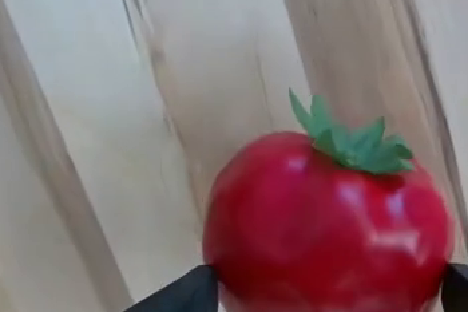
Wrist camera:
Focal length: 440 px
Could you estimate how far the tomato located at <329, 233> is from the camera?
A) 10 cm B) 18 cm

A

